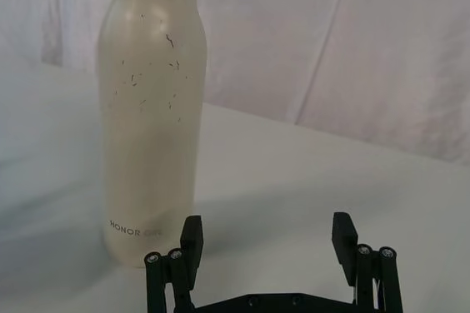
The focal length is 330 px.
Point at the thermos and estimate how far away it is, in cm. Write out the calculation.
Position in the image: (150, 114)
Edge pixels: (99, 92), (203, 98)
Size in the image = sqrt((203 - 99)**2 + (98 - 92)**2) = 104 px
Physical size ~ 6.3 cm
Depth = focal length * physical size / size in the image = 330 * 6.3 / 104 = 20.0 cm
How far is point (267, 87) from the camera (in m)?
0.582
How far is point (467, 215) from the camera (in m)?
0.369
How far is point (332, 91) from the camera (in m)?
0.554
